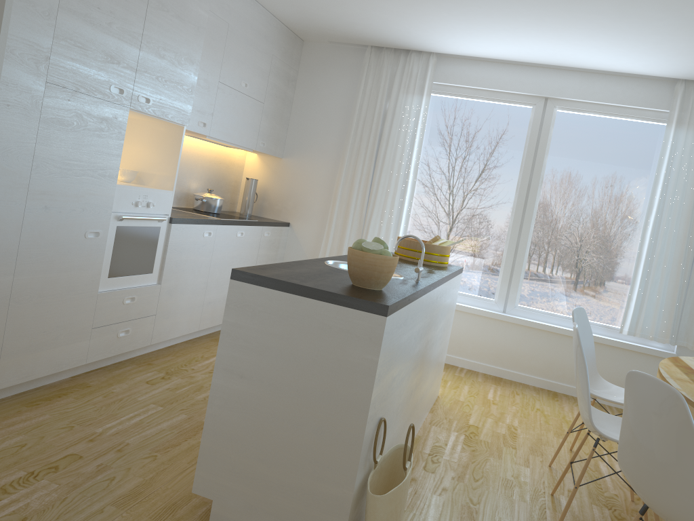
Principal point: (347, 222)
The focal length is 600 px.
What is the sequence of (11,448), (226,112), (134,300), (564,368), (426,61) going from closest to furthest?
(11,448) → (134,300) → (226,112) → (564,368) → (426,61)

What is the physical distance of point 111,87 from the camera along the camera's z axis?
314 centimetres

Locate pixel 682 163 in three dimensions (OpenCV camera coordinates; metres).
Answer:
(2.67, -0.47, 4.77)

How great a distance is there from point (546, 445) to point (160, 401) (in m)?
2.34

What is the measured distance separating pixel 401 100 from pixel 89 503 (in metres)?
4.14

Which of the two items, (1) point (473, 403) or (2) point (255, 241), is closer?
(1) point (473, 403)

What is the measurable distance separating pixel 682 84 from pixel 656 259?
1.41 metres

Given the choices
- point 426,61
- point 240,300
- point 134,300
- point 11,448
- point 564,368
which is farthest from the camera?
point 426,61

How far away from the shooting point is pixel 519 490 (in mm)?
3008

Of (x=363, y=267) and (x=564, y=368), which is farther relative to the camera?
(x=564, y=368)

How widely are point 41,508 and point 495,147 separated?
4371mm

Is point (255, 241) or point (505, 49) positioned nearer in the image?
point (505, 49)

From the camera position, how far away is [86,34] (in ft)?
9.55

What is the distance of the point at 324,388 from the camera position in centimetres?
209

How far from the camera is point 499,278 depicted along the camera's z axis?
5316 millimetres

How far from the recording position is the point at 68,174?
117 inches

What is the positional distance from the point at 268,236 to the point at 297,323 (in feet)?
10.9

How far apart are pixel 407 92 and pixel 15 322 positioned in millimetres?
3727

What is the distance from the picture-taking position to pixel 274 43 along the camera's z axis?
5.24 m

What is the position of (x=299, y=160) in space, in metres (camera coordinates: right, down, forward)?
(-0.46, -0.60, 5.80)

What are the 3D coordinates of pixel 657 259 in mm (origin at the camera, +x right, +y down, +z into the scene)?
(2479, 294, 4786)

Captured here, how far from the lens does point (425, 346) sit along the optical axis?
10.2 ft

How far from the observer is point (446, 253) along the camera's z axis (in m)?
4.05
